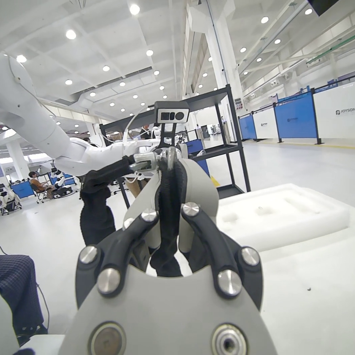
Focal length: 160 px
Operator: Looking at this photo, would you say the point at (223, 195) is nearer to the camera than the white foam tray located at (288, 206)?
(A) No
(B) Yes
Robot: (A) No
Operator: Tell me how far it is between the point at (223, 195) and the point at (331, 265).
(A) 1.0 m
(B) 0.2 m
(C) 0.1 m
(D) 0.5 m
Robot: (A) 1.0 m
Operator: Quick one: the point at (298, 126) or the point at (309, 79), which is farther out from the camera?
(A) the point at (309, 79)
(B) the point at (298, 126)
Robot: (A) the point at (309, 79)
